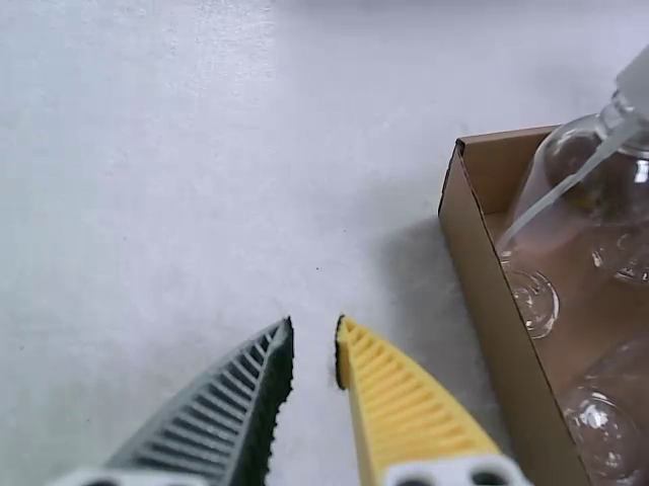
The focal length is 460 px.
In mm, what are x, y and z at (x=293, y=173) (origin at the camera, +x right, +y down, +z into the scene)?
(-17, -38, 247)

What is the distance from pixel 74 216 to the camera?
0.770ft

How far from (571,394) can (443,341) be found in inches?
2.02

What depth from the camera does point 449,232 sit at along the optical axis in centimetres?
21.3

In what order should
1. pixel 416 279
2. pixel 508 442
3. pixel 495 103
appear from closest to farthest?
pixel 508 442
pixel 416 279
pixel 495 103

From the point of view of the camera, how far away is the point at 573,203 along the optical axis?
0.14 m

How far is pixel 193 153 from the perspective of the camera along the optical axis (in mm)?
256

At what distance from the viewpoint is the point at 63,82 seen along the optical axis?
0.962 feet

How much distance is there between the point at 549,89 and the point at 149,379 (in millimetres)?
270

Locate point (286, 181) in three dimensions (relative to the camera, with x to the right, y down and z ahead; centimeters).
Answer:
(-2.0, -3.3, 24.4)

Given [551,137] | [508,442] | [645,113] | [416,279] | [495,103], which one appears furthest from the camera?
[495,103]

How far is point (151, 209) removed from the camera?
23.6cm

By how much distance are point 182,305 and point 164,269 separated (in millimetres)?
21

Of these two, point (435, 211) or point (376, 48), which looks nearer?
point (435, 211)

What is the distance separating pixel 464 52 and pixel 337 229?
16.2cm

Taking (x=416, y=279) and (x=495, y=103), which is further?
(x=495, y=103)

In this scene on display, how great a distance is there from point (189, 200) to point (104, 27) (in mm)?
179

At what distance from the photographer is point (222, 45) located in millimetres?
310

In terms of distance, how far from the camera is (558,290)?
203 mm

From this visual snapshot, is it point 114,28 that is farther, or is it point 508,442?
point 114,28

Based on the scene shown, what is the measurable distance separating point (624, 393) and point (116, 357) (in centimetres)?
20.6

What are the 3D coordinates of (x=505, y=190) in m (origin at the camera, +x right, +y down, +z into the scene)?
(0.084, -0.025, 0.212)

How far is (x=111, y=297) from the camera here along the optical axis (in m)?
0.21
